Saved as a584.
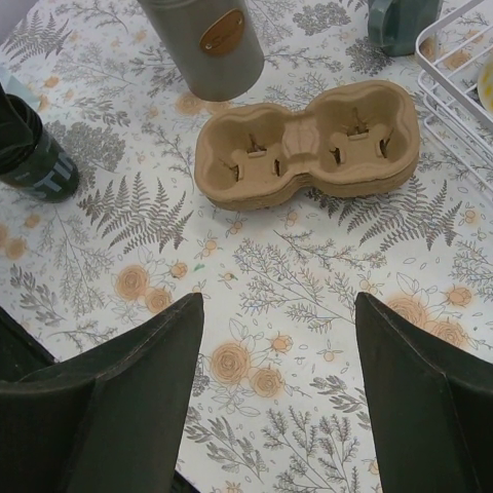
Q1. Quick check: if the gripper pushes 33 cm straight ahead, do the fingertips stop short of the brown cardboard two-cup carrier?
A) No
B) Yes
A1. A

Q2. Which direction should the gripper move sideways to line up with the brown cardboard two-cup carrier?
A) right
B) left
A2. A

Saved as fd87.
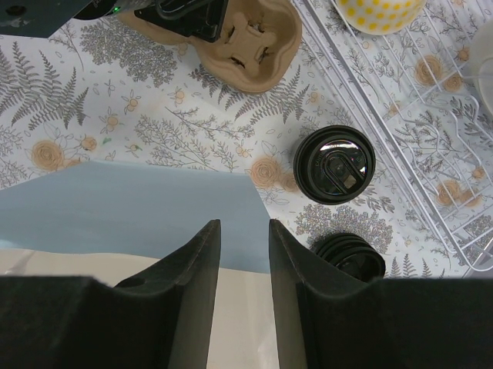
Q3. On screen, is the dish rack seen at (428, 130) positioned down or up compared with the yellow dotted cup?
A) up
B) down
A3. B

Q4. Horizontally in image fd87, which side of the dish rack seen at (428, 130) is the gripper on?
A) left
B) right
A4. A

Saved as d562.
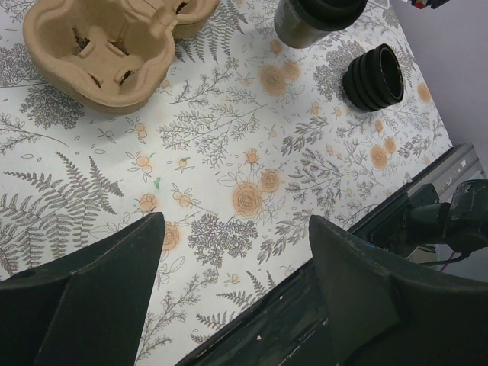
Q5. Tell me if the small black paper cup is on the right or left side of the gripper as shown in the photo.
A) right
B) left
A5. A

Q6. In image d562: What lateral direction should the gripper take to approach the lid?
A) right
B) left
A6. A

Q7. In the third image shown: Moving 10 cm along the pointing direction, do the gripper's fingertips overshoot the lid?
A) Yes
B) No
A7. B

